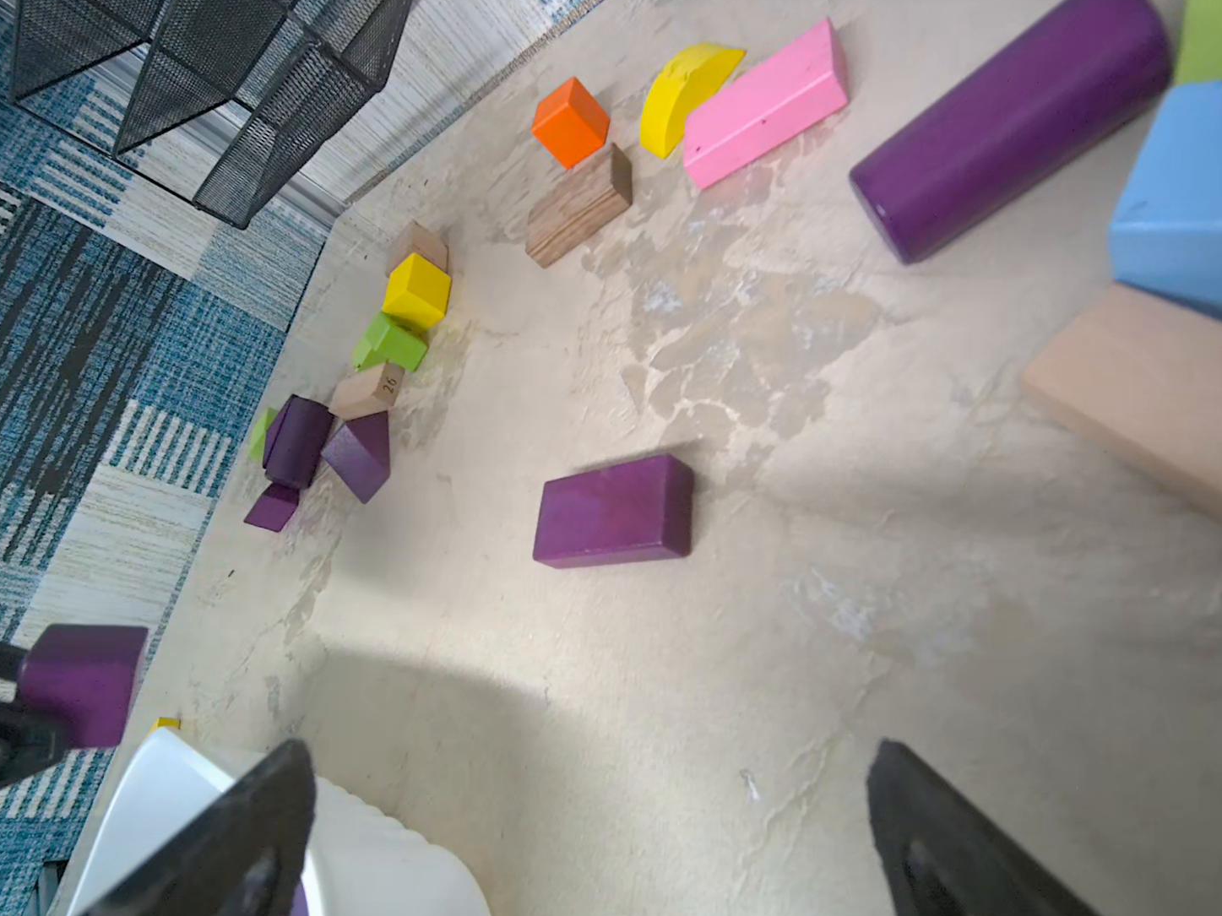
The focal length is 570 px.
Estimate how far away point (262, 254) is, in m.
0.713
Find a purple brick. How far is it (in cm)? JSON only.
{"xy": [81, 665], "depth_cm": 18.8}
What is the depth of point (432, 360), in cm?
36.2
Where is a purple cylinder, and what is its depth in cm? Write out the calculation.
Pixel: (1083, 71)
Endpoints: (977, 69), (1055, 169)
Apparent size = sqrt((1055 - 977)^2 + (169 - 69)^2) = 127 px
Real size ≈ 2.9 cm
Depth = focal length * real size / apparent size = 570 * 2.9 / 127 = 13.0 cm
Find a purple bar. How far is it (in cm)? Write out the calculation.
Pixel: (616, 514)
Endpoints: (608, 467), (617, 562)
Apparent size = sqrt((617 - 608)^2 + (562 - 467)^2) = 95 px
Real size ≈ 3.1 cm
Depth = focal length * real size / apparent size = 570 * 3.1 / 95 = 18.6 cm
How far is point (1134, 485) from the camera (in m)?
0.116
